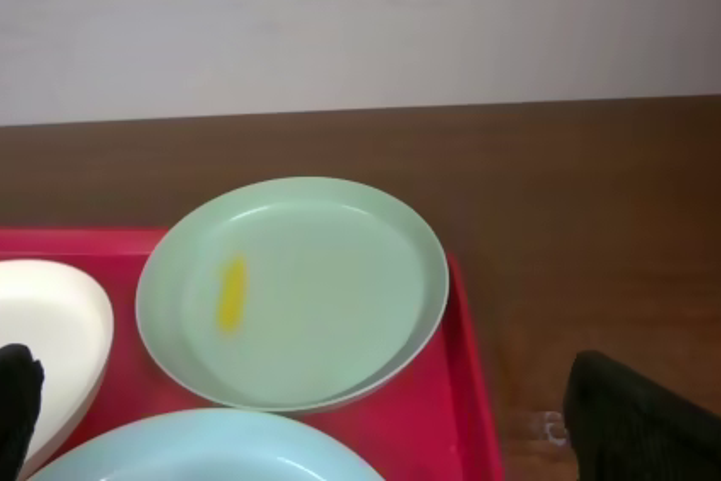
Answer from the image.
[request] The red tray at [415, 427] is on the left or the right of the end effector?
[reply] Right
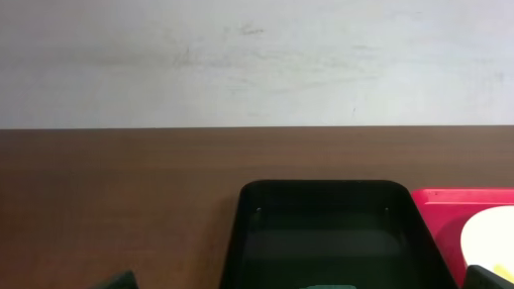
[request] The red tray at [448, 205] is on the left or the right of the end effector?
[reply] Right
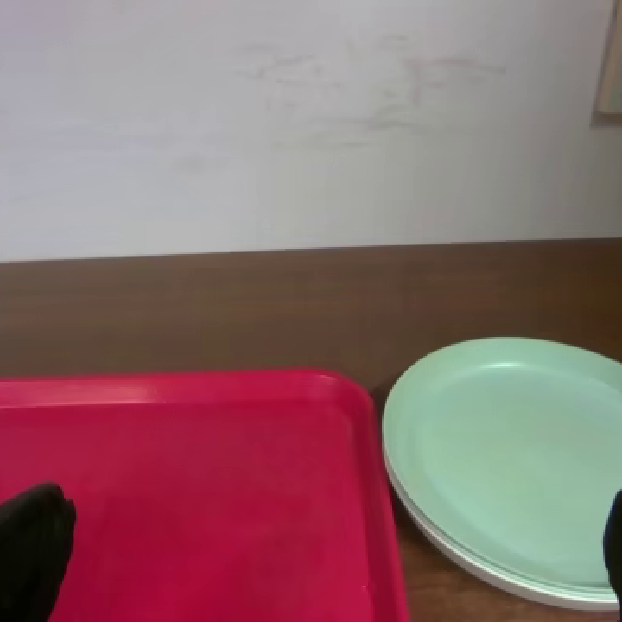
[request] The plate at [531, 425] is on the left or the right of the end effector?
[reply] Right
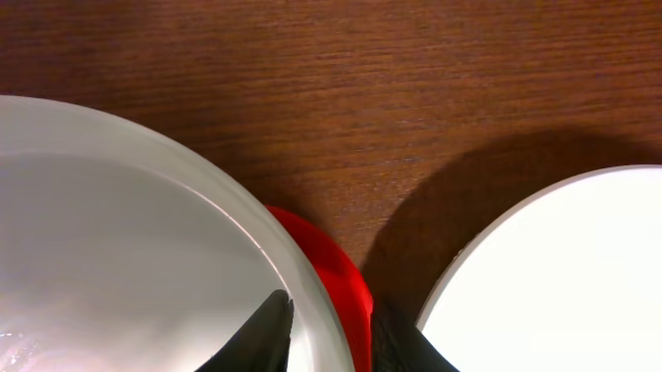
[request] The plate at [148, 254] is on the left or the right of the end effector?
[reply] Left
